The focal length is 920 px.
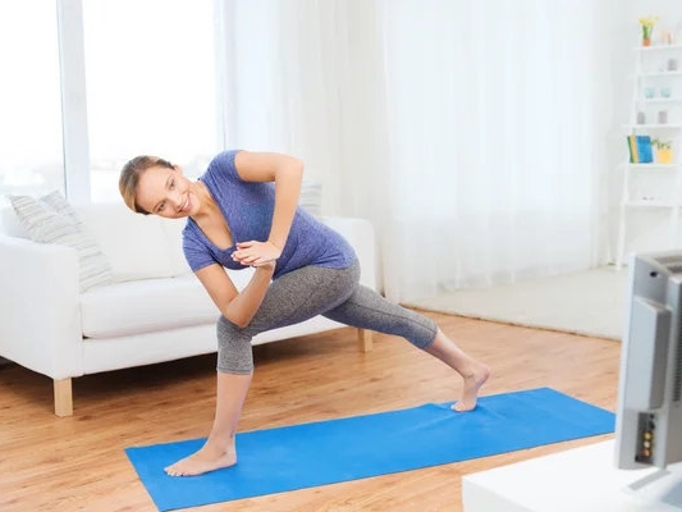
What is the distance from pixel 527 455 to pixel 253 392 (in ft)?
3.81

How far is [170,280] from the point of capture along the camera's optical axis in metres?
3.60

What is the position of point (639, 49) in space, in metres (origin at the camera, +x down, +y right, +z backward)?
(-1.41, 2.03, -6.30)

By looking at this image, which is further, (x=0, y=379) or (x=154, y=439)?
(x=0, y=379)

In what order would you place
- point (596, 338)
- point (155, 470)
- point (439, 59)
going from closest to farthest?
point (155, 470) < point (596, 338) < point (439, 59)

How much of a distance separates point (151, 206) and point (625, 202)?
4.83m

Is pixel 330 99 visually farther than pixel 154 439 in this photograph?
Yes

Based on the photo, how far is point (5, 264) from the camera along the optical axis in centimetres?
343

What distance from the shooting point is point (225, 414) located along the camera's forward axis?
2608 millimetres

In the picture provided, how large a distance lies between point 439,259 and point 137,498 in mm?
3434

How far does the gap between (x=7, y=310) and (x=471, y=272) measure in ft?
10.1

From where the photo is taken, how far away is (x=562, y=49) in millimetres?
6169

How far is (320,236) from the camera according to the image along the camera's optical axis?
2.69 meters

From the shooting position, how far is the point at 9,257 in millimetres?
3401

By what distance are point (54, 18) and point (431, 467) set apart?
2.80 metres

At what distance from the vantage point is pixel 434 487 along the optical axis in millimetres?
2455

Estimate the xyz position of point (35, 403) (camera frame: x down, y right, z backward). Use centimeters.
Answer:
(54, -112, -335)

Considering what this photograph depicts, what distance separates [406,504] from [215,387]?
1.40 m

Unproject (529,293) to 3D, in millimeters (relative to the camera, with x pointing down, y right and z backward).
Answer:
(221, 1103, -5425)

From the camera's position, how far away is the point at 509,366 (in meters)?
3.77

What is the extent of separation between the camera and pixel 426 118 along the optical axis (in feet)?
17.7

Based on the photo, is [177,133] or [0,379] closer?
[0,379]

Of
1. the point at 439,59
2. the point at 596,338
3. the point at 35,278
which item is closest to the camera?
the point at 35,278
